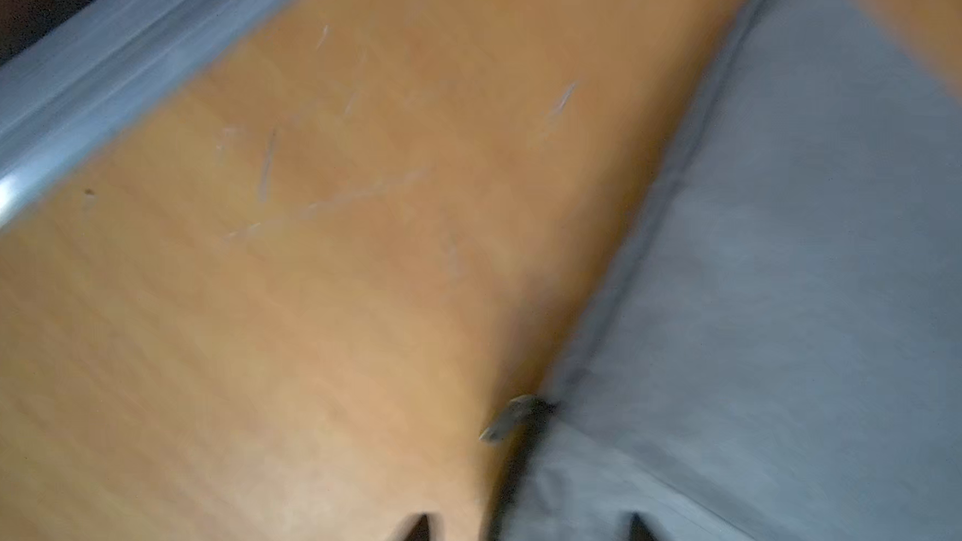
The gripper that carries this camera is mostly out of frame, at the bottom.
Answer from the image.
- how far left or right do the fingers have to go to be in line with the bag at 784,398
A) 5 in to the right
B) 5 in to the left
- A) 5 in to the right
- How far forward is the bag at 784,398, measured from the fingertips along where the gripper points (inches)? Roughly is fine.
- 3 in
